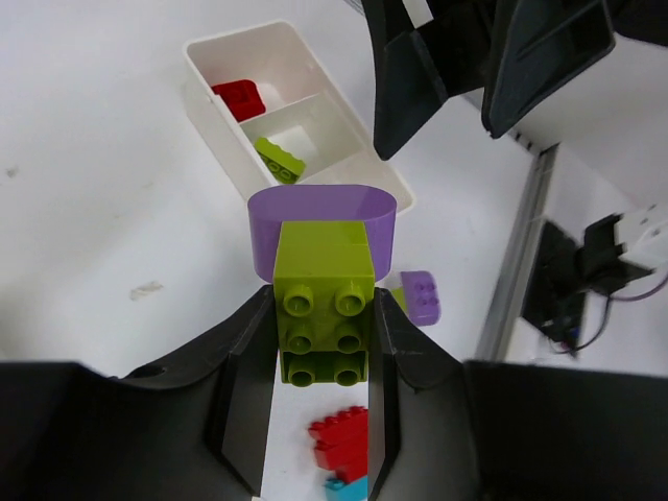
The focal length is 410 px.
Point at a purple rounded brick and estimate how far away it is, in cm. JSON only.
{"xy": [423, 305], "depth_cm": 43.9}
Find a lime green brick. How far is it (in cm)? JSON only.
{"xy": [324, 271], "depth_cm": 13.0}
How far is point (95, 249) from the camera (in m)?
0.40
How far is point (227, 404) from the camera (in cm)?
8.0
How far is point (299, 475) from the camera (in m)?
0.41
